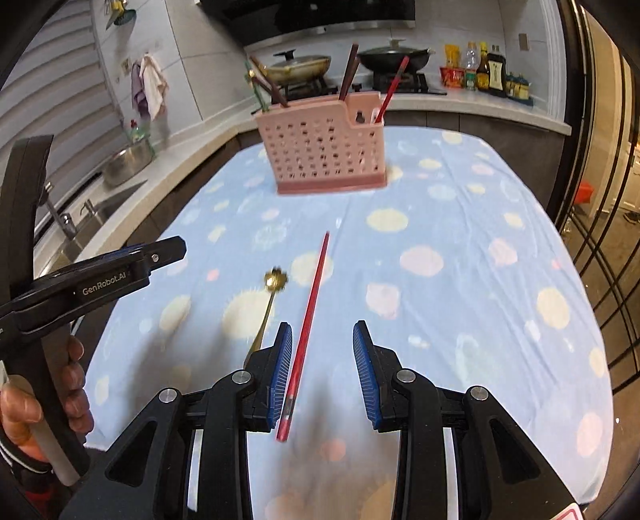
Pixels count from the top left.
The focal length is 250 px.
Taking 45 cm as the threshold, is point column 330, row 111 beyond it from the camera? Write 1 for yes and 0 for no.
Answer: 0
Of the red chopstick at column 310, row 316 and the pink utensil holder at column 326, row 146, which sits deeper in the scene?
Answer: The pink utensil holder lies farther out.
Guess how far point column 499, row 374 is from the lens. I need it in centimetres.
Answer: It's roughly 15.6 cm from the lens.
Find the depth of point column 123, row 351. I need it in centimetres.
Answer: 23.9 cm or so.
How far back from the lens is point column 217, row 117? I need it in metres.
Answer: Maybe 0.829 m.
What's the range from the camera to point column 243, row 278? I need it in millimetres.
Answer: Its depth is about 287 mm.
